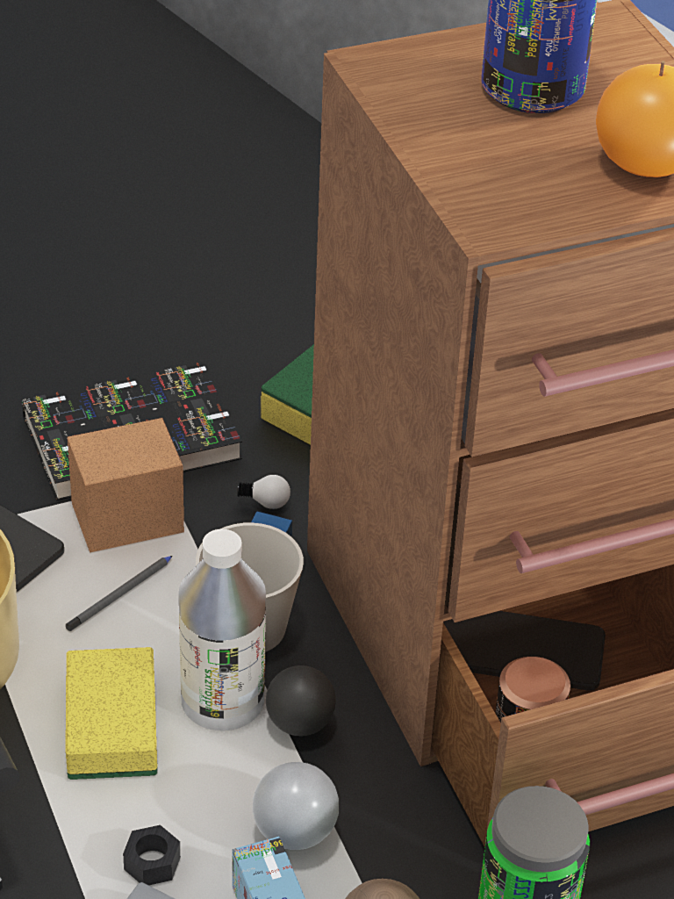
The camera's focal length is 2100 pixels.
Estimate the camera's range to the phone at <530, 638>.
Maybe 1.77 metres.

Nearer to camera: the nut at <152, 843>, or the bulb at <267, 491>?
The nut is closer.

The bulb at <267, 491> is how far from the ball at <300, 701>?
Looks like 0.27 metres.

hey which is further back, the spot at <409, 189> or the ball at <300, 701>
That would be the ball at <300, 701>.

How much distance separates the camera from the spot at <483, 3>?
Close to 2.05 metres.

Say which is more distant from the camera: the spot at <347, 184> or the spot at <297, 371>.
My answer is the spot at <297, 371>.

